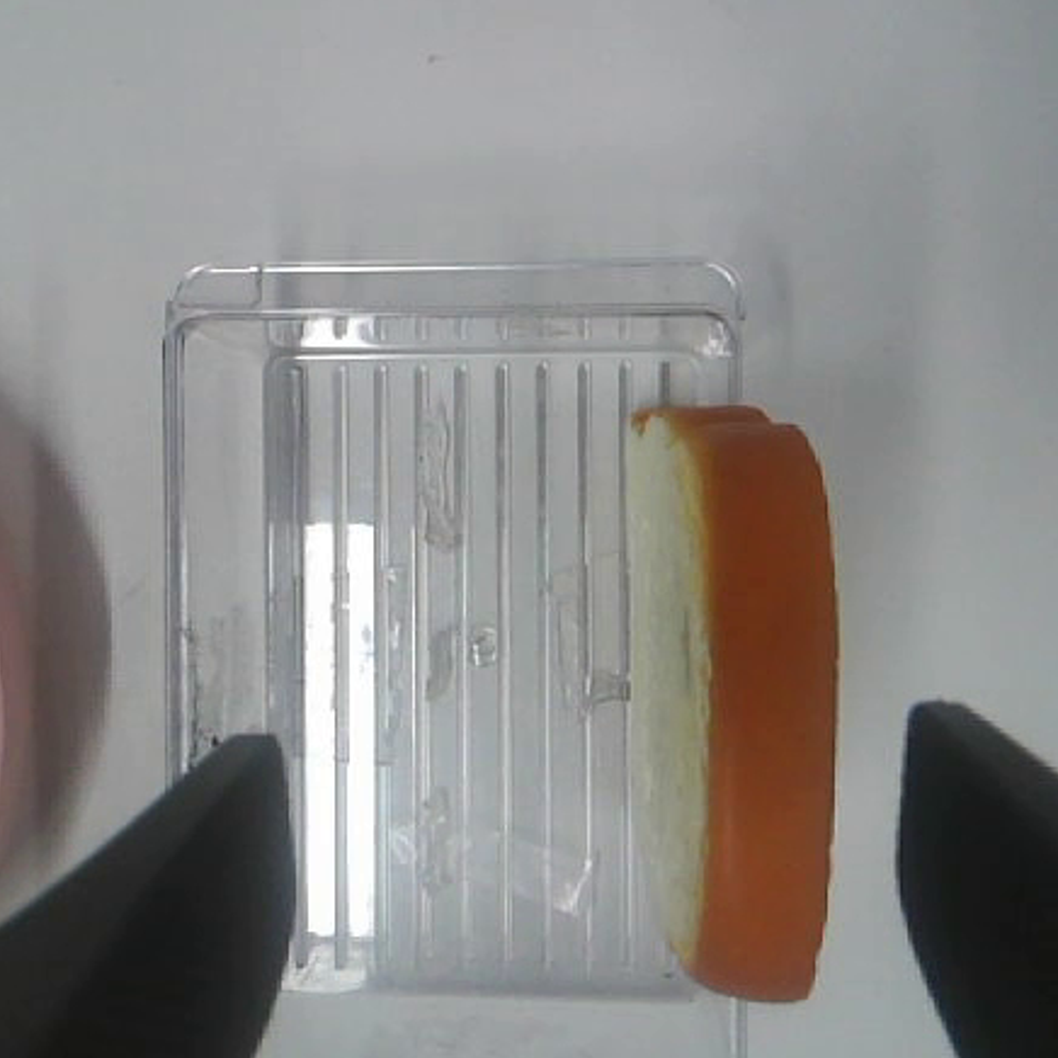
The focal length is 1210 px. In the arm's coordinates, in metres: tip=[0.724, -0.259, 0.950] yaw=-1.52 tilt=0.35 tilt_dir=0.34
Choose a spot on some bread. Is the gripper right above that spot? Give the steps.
Bread: at (726, 496)
Spot straight below the gripper: (634, 589)
Error right in the image ≈ 0.018 m
Error up in the image ≈ 0.029 m
Image right, in the arm's axes = (cos(yaw), sin(yaw)) = (cos(-1.52), sin(-1.52)) = (0.051, -0.999)
Image up, in the arm's axes = (-sin(yaw), cos(yaw)) = (0.999, 0.051)
Move = error right × image right + error up × image up = 0.018 × (0.051, -0.999) + 0.029 × (0.999, 0.051) = (0.030, -0.017) m
Target = tip + move = (0.724, -0.259) + (0.030, -0.017) = (0.754, -0.276) m
Distance to move = √(0.030² + (-0.017)²) = 0.034 m
Lined up (within 0.02 m)? 0.034 ≥ 0.02, so no
